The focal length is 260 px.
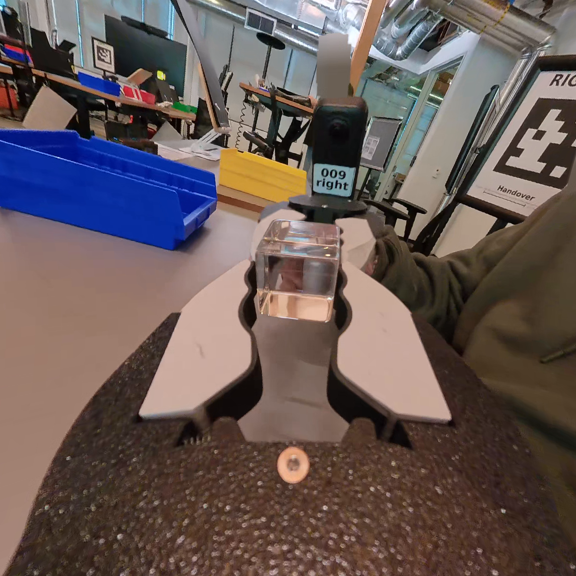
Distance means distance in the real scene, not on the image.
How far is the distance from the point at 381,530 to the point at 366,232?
16.9 cm

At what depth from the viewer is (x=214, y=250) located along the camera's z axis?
48.6cm

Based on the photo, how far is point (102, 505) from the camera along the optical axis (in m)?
0.04

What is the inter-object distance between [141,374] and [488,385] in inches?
12.23

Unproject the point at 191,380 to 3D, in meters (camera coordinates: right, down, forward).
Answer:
(-0.025, 0.024, 0.070)

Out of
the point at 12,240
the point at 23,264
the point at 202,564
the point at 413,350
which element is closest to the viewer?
the point at 202,564

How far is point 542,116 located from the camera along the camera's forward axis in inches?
20.99

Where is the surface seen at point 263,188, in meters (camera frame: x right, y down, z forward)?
(-0.078, -0.324, 0.845)

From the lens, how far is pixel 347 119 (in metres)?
0.21

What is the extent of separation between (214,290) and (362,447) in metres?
0.07

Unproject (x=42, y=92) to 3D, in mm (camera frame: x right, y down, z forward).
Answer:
(-2277, -1823, 2472)

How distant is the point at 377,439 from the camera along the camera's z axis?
66 millimetres

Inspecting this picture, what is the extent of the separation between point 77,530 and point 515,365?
1.166ft

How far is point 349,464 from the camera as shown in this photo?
0.05 m

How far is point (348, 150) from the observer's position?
23.0cm

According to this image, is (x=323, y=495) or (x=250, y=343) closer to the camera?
(x=323, y=495)

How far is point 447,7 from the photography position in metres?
2.57

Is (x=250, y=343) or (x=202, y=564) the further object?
(x=250, y=343)

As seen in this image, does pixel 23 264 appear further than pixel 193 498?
Yes

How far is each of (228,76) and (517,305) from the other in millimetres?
2819

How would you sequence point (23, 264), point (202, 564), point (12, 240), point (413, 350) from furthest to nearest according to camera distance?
point (12, 240), point (23, 264), point (413, 350), point (202, 564)

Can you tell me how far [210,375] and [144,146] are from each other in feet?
3.20

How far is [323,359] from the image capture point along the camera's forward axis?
0.32 m
